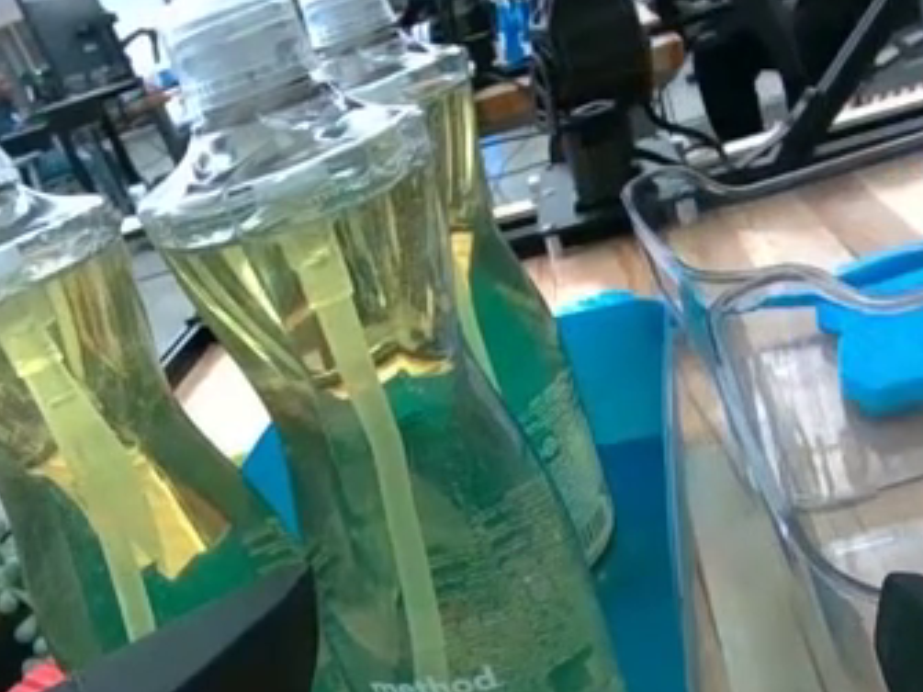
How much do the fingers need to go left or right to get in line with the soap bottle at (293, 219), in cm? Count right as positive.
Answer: -5.6
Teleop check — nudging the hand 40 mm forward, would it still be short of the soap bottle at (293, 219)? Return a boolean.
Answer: true
